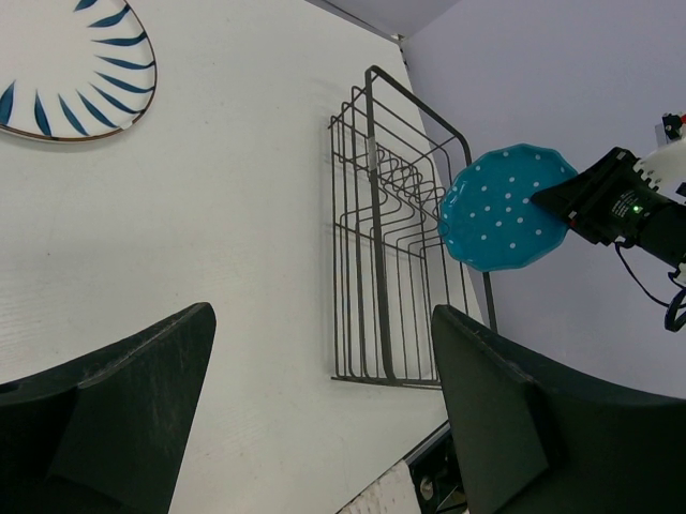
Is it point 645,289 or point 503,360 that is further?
point 645,289

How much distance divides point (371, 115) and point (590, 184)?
28.1 cm

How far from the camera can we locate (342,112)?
0.635 m

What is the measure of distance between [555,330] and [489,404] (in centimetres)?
79.9

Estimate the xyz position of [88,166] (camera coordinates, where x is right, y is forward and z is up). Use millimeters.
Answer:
(-217, 360, 84)

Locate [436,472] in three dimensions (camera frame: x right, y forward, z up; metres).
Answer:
(0.135, 0.573, -0.288)

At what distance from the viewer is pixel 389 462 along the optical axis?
527 millimetres

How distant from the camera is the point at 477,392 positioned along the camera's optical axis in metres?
0.101

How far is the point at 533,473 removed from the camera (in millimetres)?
73

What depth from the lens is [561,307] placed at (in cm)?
78.0

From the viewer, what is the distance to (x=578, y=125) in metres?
0.725

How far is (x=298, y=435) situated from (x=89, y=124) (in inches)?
14.14

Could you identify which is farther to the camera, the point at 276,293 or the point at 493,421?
the point at 276,293

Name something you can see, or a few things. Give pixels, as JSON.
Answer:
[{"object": "dish rack", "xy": [387, 246]}]

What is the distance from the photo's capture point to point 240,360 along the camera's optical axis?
16.39 inches

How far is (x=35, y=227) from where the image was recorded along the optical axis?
32.0 cm

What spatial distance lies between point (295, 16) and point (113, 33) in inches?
12.48
